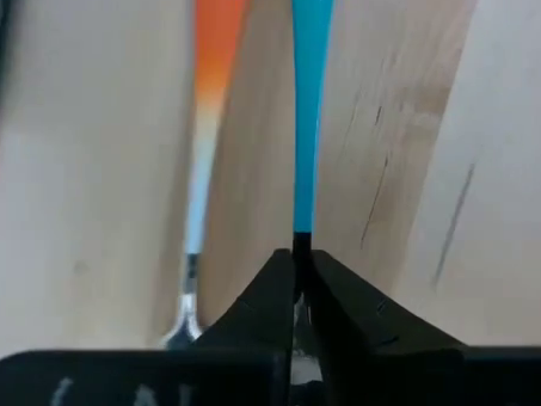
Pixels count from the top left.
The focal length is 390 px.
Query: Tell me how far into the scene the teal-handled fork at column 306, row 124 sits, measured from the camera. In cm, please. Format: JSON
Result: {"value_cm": 10.0}
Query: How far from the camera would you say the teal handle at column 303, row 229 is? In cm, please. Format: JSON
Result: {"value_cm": 10.3}
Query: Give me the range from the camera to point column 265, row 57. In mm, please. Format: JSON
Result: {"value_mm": 118}
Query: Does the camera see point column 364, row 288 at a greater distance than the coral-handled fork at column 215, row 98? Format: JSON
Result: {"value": false}
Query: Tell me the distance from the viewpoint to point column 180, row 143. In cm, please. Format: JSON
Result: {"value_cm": 12.2}
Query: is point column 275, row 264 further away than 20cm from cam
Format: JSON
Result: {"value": false}
